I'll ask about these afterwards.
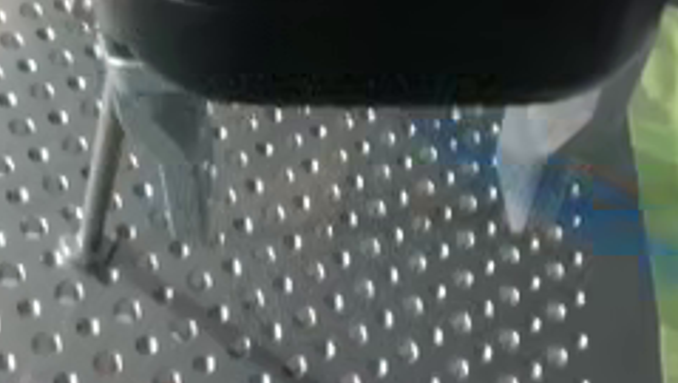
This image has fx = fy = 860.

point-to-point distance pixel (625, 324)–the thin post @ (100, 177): 22 cm
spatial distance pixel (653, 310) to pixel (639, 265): 2 cm
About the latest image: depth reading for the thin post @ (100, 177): 27 cm
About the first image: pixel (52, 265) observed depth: 29 cm
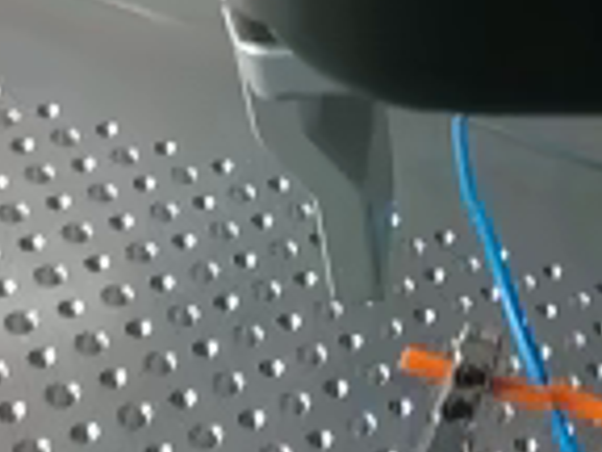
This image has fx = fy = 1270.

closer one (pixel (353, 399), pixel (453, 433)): pixel (453, 433)
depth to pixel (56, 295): 39 cm
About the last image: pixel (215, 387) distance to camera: 38 cm
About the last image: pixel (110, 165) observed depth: 43 cm
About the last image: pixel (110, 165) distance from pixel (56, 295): 6 cm
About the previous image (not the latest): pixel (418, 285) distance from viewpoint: 34 cm
